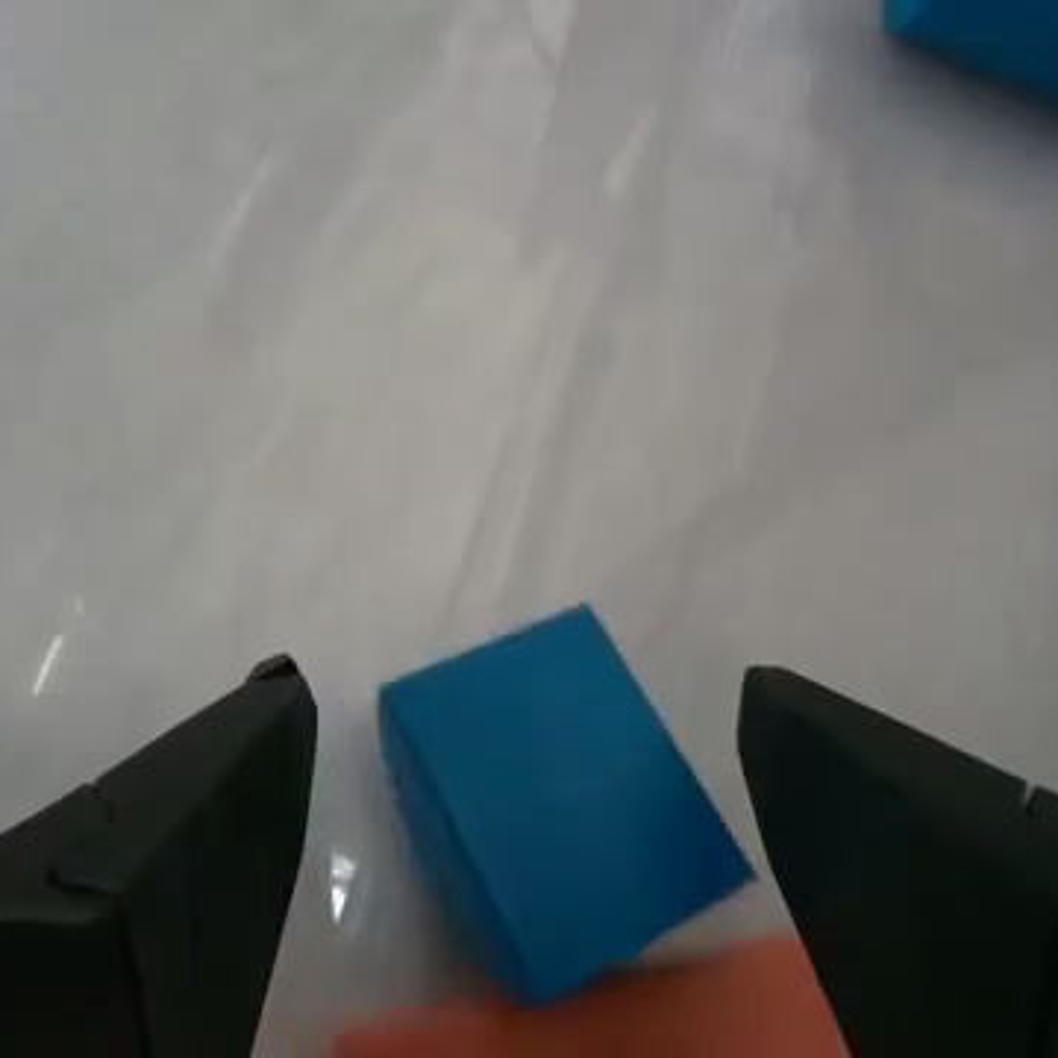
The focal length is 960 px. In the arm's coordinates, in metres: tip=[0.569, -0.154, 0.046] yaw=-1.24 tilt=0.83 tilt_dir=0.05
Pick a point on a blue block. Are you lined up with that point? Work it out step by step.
Blue block: at (559, 800)
Going straight down, the gripper lands at: (524, 709)
Error right in the image ≈ 0.004 m
Error up in the image ≈ -0.011 m
Image right, in the arm's axes = (cos(yaw), sin(yaw)) = (cos(-1.24), sin(-1.24)) = (0.325, -0.946)
Image up, in the arm's axes = (-sin(yaw), cos(yaw)) = (0.946, 0.325)
Move = error right · image right + error up · image up = 0.004 · (0.325, -0.946) + (-0.011) · (0.946, 0.325) = (-0.009, -0.007) m
New position = tip + move = (0.569, -0.154) + (-0.009, -0.007) = (0.560, -0.161) m
Length of the move = √((-0.009)² + (-0.007)²) = 0.011 m
Lined up (within 0.02 m)? 0.011 < 0.02, so yes
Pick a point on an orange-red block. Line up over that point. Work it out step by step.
Orange-red block: at (630, 1009)
Going straight down, the gripper lands at: (524, 709)
Error right in the image ≈ 0.018 m
Error up in the image ≈ -0.033 m
Image right, in the arm's axes = (cos(yaw), sin(yaw)) = (cos(-1.24), sin(-1.24)) = (0.325, -0.946)
Image up, in the arm's axes = (-sin(yaw), cos(yaw)) = (0.946, 0.325)
Move = error right · image right + error up · image up = 0.018 · (0.325, -0.946) + (-0.033) · (0.946, 0.325) = (-0.025, -0.028) m
New position = tip + move = (0.569, -0.154) + (-0.025, -0.028) = (0.544, -0.182) m
Length of the move = √((-0.025)² + (-0.028)²) = 0.038 m
Lined up before moving (within 0.02 m)? 0.038 ≥ 0.02, so no
